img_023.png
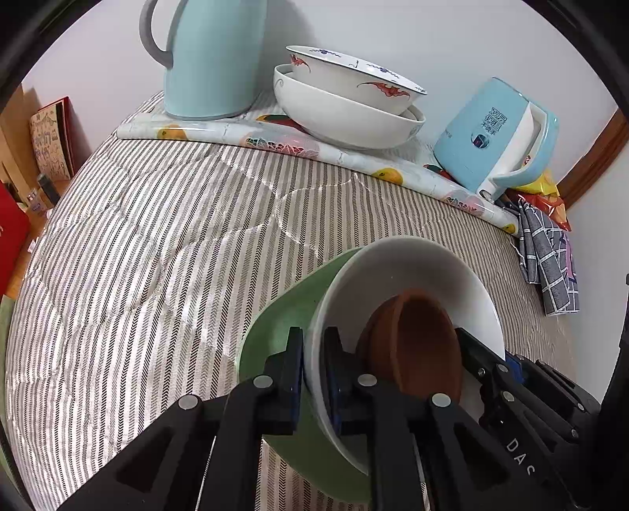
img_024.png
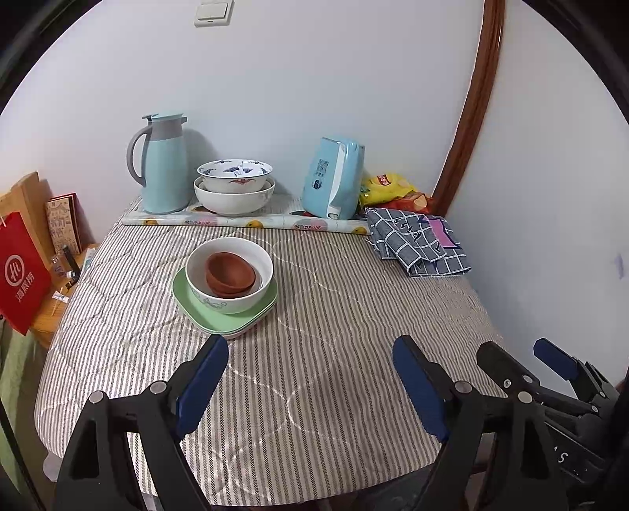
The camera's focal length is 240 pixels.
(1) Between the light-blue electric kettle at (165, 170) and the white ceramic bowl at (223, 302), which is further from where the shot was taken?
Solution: The light-blue electric kettle.
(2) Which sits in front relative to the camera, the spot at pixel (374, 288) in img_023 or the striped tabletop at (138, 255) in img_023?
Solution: The spot at pixel (374, 288) in img_023.
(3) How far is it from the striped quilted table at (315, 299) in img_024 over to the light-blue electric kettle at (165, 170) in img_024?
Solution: 17.0 inches.
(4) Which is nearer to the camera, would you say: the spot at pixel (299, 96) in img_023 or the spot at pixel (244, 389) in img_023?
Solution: The spot at pixel (244, 389) in img_023.
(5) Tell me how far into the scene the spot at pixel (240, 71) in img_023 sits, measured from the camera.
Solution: 7.9 inches.
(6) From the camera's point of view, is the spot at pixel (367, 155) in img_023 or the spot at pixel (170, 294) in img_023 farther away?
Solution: The spot at pixel (367, 155) in img_023.
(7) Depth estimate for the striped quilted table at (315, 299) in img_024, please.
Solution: 15.9 inches.
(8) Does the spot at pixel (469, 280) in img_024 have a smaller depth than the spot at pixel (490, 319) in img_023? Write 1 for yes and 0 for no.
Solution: 0
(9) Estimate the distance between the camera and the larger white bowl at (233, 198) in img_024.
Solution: 18.0 inches.
